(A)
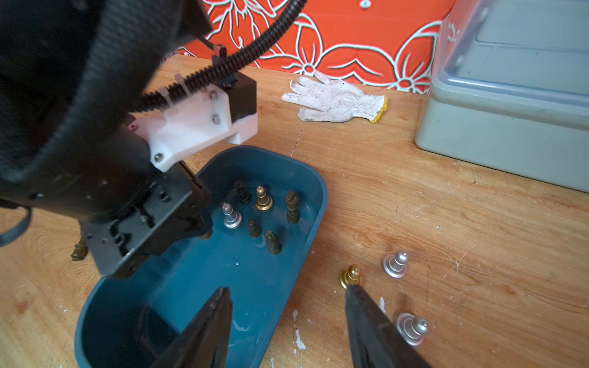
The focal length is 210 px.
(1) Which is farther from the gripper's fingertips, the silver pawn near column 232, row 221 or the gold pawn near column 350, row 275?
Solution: The silver pawn.
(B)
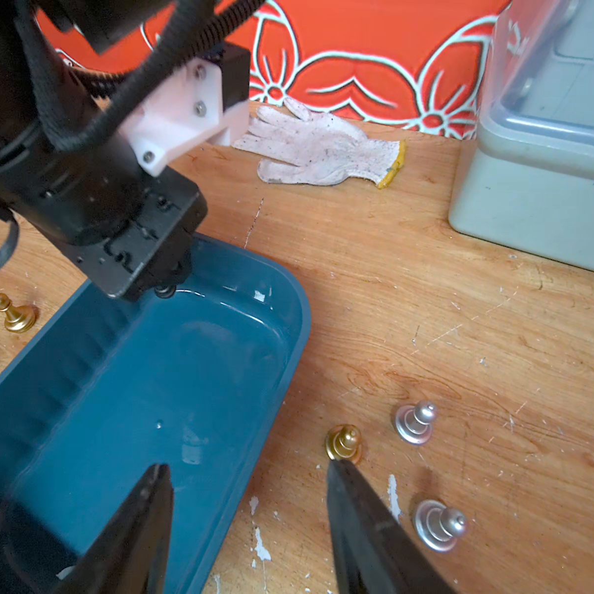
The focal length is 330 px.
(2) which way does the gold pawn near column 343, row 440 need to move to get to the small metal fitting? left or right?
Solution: Right.
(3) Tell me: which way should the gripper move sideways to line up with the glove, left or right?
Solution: Right.
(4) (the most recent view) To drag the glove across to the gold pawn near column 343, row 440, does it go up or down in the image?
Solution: Down.
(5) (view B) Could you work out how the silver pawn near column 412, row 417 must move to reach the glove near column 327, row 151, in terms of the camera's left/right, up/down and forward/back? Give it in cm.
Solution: Left by 1.8 centimeters, then up by 24.1 centimeters, then forward by 17.9 centimeters.
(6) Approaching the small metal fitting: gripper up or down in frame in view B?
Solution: Down.
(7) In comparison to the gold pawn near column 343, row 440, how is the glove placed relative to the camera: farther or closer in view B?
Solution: Farther.
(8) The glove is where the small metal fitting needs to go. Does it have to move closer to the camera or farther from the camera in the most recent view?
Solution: Farther.
